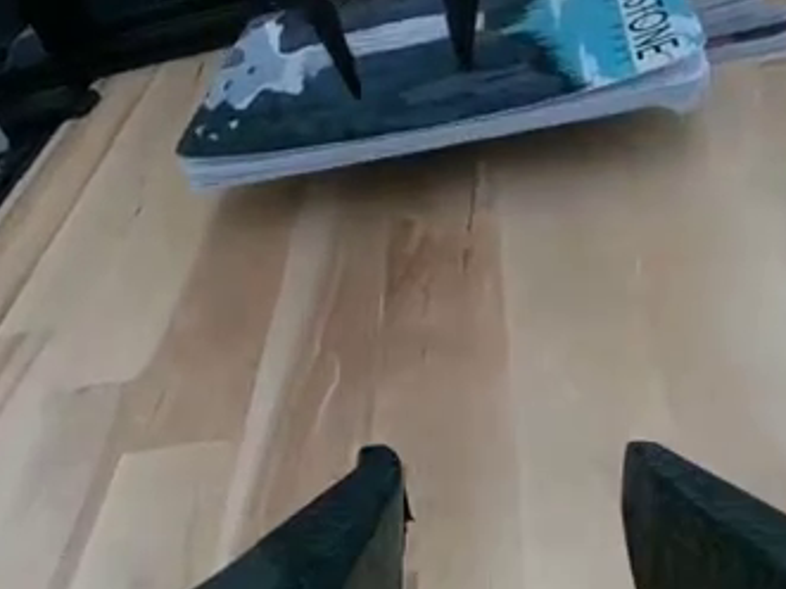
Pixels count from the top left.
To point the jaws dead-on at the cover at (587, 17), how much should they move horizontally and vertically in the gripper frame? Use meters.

Shift 0.049m right and 0.068m up.

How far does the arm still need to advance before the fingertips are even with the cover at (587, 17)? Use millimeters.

Roughly 252mm.

